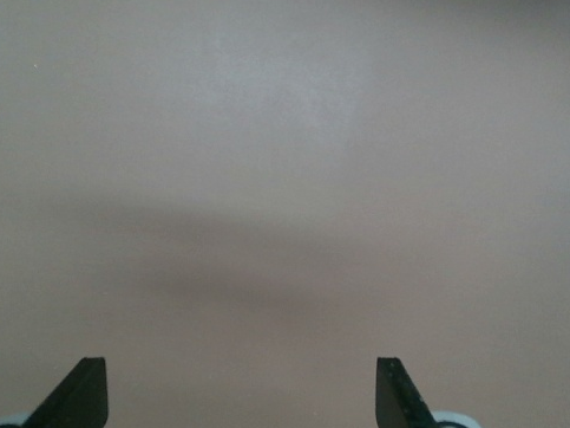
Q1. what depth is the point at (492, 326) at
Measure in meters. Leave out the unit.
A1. 0.614

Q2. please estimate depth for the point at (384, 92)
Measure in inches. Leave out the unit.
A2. 21.7

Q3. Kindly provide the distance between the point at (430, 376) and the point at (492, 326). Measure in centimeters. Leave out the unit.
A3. 10.5

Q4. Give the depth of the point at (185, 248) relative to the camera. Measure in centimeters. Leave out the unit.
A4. 56.5

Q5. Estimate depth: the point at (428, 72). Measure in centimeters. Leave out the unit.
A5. 55.0

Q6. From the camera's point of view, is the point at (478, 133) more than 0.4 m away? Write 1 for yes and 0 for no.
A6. 1

